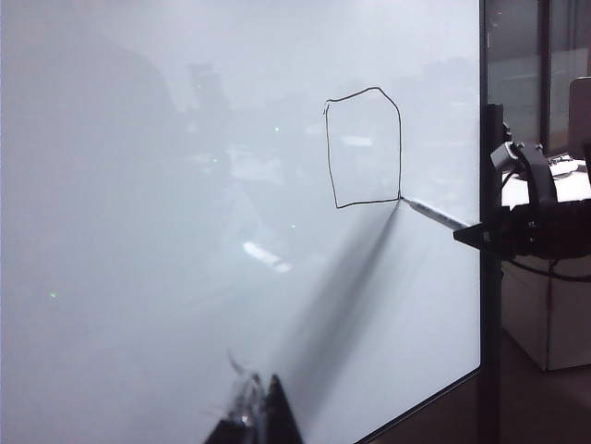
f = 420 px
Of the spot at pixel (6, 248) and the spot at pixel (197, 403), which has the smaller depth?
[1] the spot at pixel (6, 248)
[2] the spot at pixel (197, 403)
[1] the spot at pixel (6, 248)
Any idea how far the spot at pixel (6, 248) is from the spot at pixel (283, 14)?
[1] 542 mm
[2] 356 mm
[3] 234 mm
[2] 356 mm
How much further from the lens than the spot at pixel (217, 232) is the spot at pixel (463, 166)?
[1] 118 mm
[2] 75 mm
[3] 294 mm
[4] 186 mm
[4] 186 mm
